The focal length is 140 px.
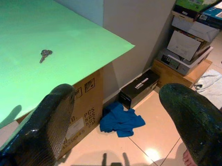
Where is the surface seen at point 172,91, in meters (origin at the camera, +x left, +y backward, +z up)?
(-0.039, -0.088, -0.006)

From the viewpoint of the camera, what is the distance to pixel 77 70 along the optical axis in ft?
1.092

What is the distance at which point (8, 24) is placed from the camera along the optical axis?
0.465 metres

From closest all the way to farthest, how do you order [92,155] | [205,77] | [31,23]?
[31,23] < [92,155] < [205,77]

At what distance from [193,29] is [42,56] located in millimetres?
801

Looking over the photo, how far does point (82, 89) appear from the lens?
1.588 feet

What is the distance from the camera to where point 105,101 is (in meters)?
0.833

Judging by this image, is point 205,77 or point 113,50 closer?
point 113,50

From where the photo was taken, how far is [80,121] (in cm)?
62.8

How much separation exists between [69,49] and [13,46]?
0.499 feet

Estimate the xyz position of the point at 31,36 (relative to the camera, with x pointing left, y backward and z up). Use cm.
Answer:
(23.8, -42.3, 13.7)

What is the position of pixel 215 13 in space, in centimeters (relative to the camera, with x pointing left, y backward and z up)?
(-53.6, -71.1, 35.0)

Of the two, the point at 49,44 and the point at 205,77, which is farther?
the point at 205,77

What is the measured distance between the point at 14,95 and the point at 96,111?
465mm

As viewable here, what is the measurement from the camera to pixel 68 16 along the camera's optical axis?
537mm

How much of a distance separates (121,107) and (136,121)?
0.126 meters

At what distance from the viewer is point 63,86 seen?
3.79 inches

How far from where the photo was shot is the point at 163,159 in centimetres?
74.2

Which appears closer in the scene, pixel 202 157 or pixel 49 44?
pixel 202 157

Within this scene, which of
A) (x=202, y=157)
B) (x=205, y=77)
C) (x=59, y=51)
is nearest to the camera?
(x=202, y=157)

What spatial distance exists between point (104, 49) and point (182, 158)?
0.737 m

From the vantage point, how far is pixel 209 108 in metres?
0.066

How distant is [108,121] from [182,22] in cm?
70.2
